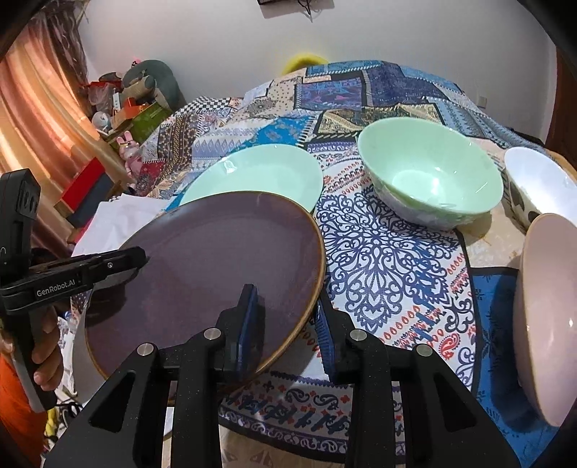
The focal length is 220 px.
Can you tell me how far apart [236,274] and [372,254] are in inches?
3.75

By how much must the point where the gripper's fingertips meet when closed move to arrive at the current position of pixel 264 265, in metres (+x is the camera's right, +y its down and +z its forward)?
(-0.013, -0.019, 0.014)

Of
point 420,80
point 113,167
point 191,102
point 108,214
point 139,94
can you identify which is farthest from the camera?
point 113,167

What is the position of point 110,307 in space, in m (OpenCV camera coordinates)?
(-0.148, 0.059, 0.142)

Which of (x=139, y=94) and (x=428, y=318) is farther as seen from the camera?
(x=139, y=94)

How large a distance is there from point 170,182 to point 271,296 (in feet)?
2.186

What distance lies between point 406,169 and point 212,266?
21.2cm

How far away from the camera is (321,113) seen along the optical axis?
34.8 cm

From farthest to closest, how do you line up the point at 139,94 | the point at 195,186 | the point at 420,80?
the point at 139,94 → the point at 420,80 → the point at 195,186

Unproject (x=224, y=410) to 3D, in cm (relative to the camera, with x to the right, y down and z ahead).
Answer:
(-3.9, 11.8, 11.6)

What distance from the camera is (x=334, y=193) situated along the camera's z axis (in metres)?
0.205

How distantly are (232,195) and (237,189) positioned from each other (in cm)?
8.2

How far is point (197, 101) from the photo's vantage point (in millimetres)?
741

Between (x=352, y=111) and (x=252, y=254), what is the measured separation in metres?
0.351

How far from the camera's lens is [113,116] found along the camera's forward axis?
1072mm

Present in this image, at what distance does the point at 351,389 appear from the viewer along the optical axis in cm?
10.5

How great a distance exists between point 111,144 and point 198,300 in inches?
66.10

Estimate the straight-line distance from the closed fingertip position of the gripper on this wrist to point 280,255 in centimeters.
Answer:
2.9

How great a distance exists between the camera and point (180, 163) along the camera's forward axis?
740 mm

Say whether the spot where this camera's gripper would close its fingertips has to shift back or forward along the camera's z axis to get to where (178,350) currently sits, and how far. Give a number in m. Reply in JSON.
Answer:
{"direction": "back", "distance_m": 0.061}

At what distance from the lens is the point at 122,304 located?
14.8 centimetres

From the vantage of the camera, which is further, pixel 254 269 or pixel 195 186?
pixel 195 186

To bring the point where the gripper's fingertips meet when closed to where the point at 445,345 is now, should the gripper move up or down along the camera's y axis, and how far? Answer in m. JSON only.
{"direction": "down", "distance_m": 0.029}

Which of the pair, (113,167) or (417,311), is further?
(113,167)

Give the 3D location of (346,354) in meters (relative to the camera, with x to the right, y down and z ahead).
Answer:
(0.022, 0.040, 0.068)

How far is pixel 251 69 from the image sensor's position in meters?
1.116

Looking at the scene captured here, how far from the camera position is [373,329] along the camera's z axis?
12.1 centimetres
